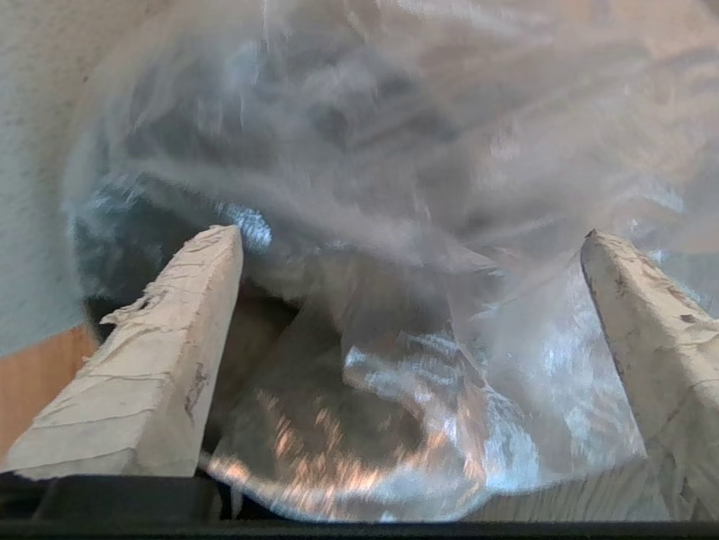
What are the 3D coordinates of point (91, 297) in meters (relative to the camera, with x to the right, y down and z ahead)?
(-0.129, 0.013, 0.239)

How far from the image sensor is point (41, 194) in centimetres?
23.9

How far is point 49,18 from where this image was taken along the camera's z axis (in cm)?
22.6

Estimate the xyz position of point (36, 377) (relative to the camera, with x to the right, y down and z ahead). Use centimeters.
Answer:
(-46.6, 15.6, 71.7)

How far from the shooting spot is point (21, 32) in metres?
0.217

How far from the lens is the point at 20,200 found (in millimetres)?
230

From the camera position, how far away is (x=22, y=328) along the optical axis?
244 millimetres

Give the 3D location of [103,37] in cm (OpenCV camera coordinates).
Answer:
(-12.9, -11.7, 25.1)

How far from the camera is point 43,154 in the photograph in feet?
0.773

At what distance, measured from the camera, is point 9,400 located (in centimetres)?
75.0

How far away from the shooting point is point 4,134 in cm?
21.7

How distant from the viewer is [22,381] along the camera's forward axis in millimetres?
729
